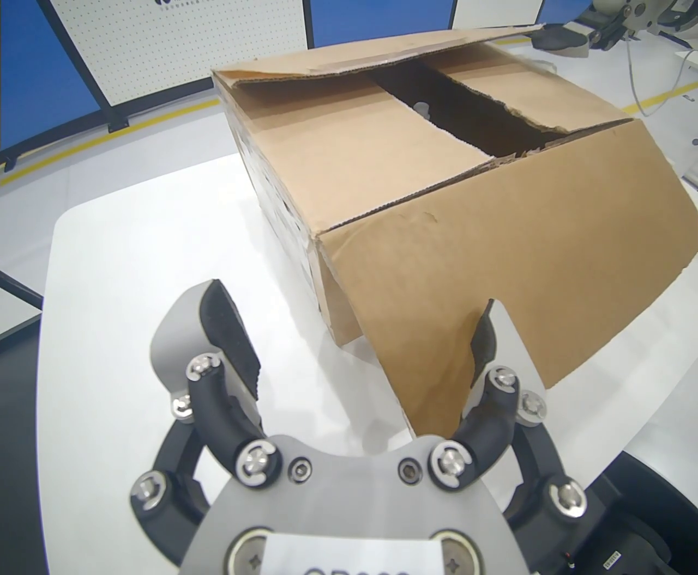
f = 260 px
The Euclidean distance from the brown cardboard box at (381, 157) to the point at (453, 401) measures 14.0 centimetres.
Comparing the point at (453, 401) and the brown cardboard box at (381, 157), the more distant object is the brown cardboard box at (381, 157).
The distance between the lens and the point at (223, 118) is 162.0 centimetres.
Between the point at (116, 522) and the point at (224, 549), the one that lies farther from the camera is the point at (116, 522).
Going straight from the point at (116, 522) to the point at (486, 383) covers 29.6 centimetres.
From the viewpoint of this photo, the point at (486, 383) is 8.2 centimetres away.
